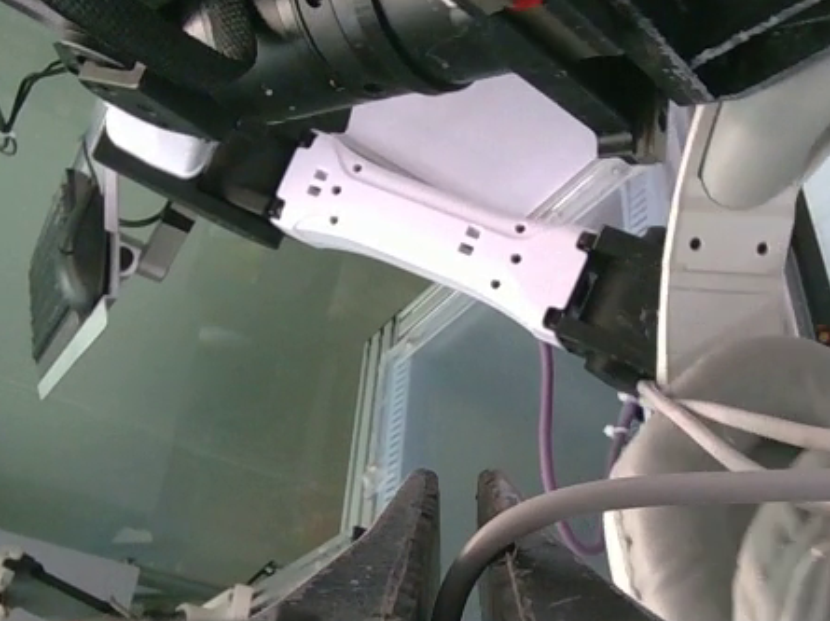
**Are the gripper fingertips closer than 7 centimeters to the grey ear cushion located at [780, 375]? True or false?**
False.

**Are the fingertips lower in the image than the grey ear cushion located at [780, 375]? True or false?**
True.

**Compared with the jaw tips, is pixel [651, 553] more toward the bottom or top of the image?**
Bottom.

